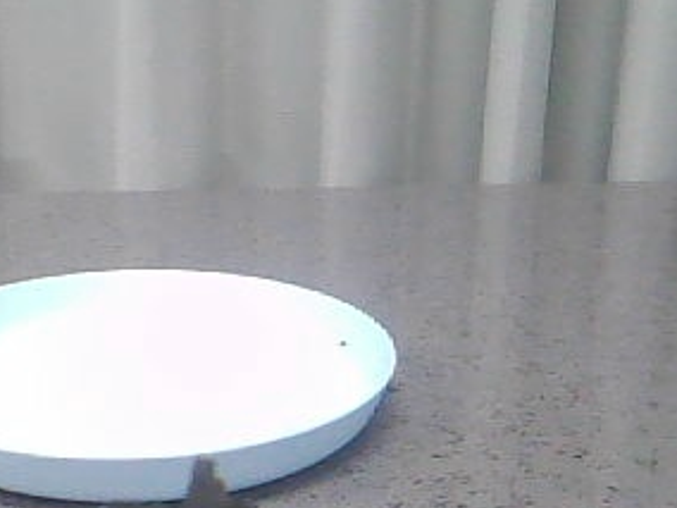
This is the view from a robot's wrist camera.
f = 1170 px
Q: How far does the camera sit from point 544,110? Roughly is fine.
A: 790 millimetres.
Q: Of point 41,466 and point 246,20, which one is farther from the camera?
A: Point 246,20.
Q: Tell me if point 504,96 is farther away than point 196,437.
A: Yes.
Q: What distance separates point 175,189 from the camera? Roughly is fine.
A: 749 millimetres.
